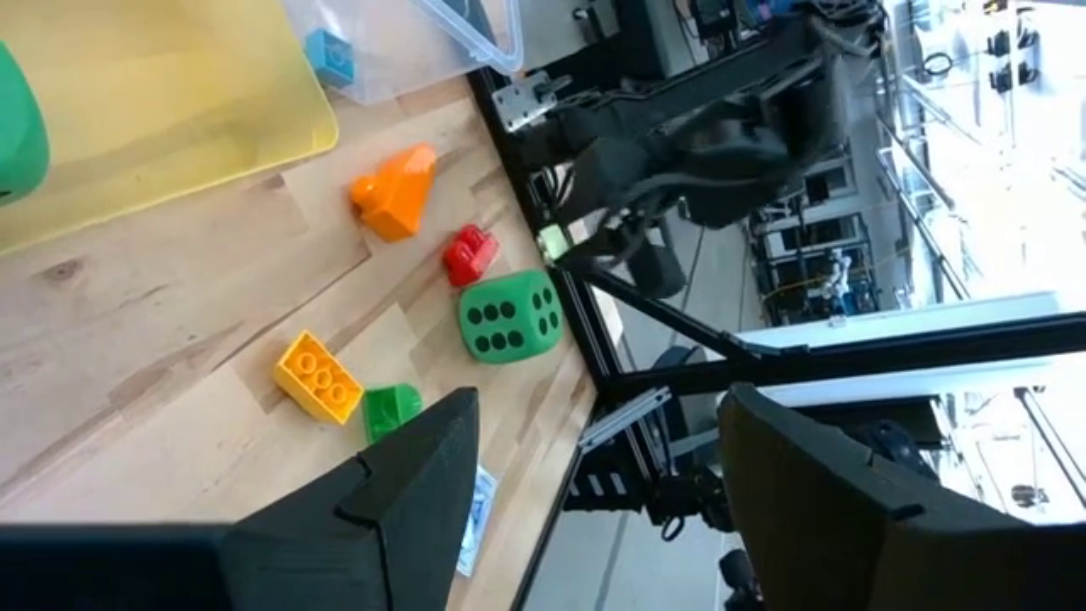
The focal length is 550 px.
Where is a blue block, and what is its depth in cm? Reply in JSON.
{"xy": [330, 51], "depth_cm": 41.3}
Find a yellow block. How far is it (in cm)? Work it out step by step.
Position in the image: (318, 382)
Edges: (287, 352), (351, 415)
Span in pixels = √((351 − 287)² + (415 − 352)²) = 90 px
Actual span ≈ 6.2 cm
Depth = focal length × actual span ÷ span in pixels = 550 × 6.2 ÷ 90 = 37.9 cm
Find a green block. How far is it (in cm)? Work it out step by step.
Position in the image: (511, 311)
Edges: (462, 330), (558, 306)
Span in pixels = √((558 − 462)² + (330 − 306)²) = 99 px
Actual span ≈ 9.9 cm
Depth = focal length × actual span ÷ span in pixels = 550 × 9.9 ÷ 99 = 55.0 cm
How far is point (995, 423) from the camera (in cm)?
422.0
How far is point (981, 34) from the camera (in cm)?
423.5
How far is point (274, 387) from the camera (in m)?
0.360
